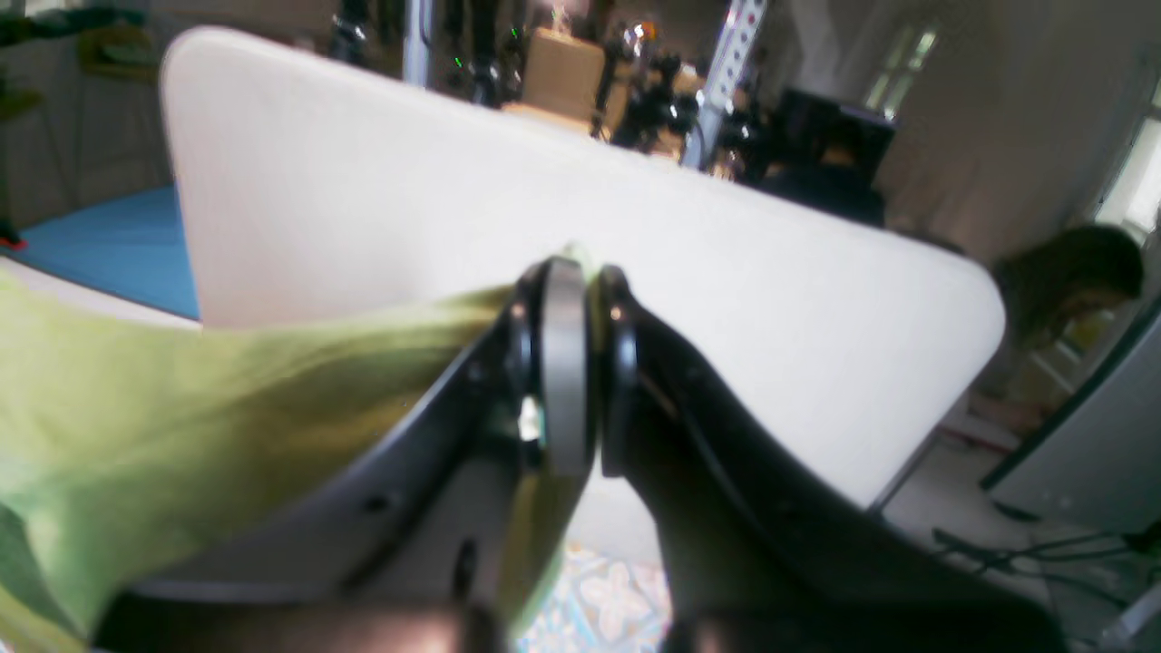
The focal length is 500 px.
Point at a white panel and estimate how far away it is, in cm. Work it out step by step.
Location: (453, 199)
Edge pixels: (173, 163), (961, 394)
Size in pixels = √((961 - 173)² + (394 - 163)²) = 821 px
Physical size ≈ 70.9 cm
Depth = focal length · physical size / size in pixels = 500 · 70.9 / 821 = 43.2 cm
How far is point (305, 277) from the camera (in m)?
0.475
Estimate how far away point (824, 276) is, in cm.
38.3
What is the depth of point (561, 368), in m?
0.094
